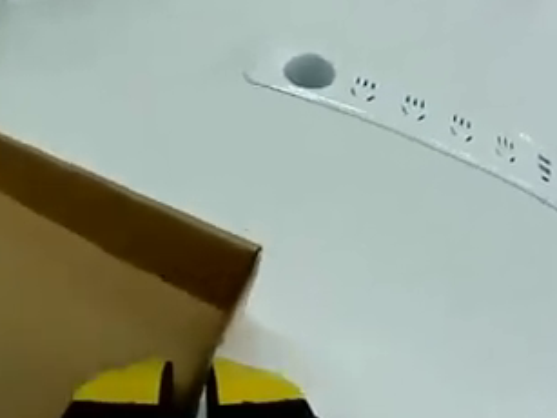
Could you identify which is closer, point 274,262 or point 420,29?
point 274,262

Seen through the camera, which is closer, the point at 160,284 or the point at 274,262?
the point at 160,284

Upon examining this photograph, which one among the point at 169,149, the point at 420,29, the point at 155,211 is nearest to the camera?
the point at 155,211

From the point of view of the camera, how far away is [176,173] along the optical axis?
23.6cm

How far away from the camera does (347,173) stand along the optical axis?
0.244 m

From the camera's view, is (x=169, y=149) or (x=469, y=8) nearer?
(x=169, y=149)

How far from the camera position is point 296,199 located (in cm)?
23.2

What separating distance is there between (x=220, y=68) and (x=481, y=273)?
9.51 inches

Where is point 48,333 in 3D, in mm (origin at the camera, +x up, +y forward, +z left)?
(-59, 144, 101)

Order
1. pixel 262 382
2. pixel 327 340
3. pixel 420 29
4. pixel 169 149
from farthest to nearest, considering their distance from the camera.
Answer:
pixel 420 29, pixel 169 149, pixel 327 340, pixel 262 382

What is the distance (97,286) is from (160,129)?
12.8cm

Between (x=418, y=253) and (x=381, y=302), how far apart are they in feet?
0.128

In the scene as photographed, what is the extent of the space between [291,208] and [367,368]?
0.102m

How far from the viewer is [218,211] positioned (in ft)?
0.736

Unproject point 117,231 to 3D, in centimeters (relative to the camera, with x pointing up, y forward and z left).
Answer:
(-1.1, 17.3, 7.7)

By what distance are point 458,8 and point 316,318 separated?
0.385m

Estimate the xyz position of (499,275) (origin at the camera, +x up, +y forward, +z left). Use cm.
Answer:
(-4.2, 21.5, -14.6)

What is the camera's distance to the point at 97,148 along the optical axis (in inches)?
9.55

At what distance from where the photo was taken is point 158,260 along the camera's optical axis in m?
0.175

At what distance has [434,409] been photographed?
6.91 inches

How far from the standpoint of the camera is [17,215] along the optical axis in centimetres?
18.0

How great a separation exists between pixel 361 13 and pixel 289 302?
287 millimetres

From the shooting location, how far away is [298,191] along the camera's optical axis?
0.235 metres
